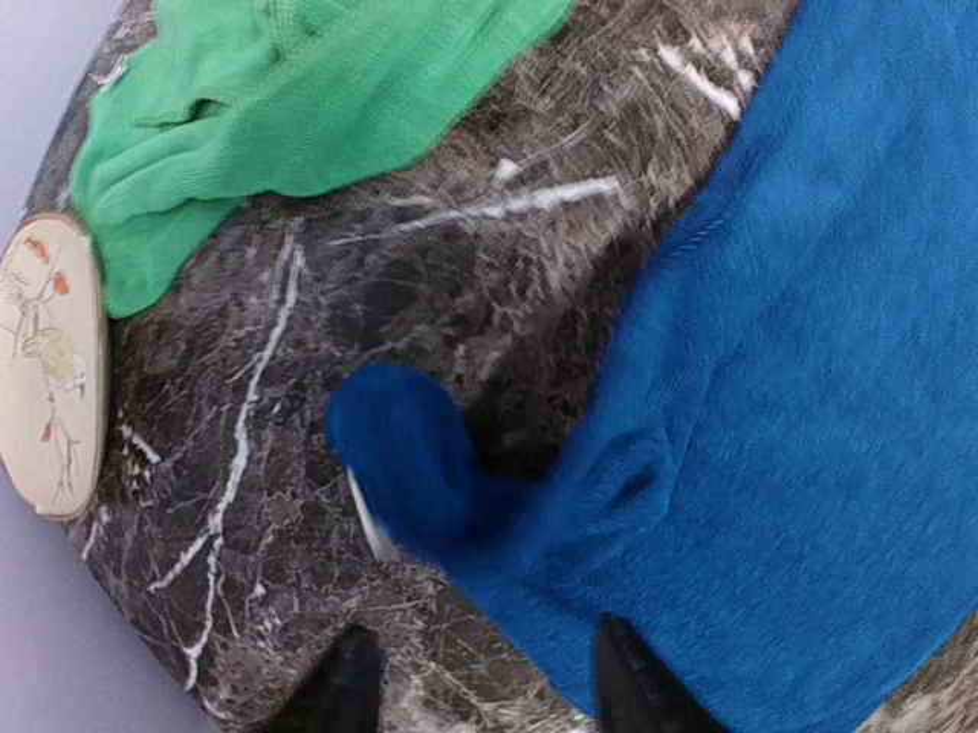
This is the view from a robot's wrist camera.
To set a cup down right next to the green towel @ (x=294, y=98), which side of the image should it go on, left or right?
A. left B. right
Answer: A
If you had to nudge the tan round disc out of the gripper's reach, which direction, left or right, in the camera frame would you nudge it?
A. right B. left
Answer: B
